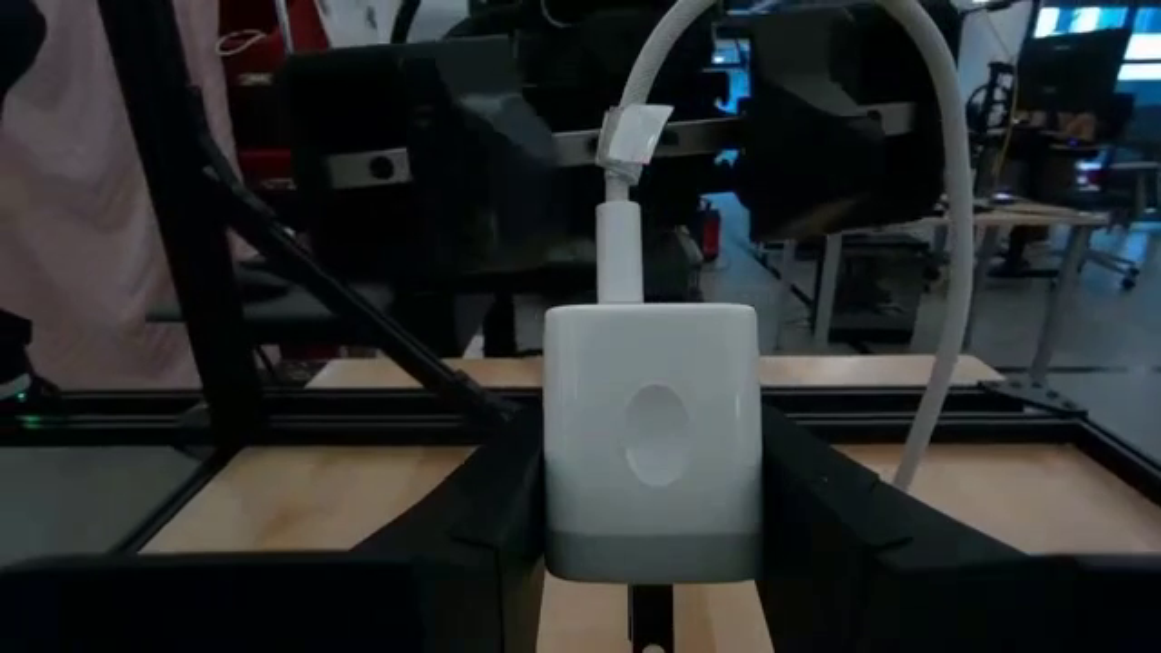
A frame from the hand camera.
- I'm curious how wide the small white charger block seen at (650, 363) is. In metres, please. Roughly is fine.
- 0.03 m
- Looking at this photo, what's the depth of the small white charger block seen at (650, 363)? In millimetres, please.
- 86 mm
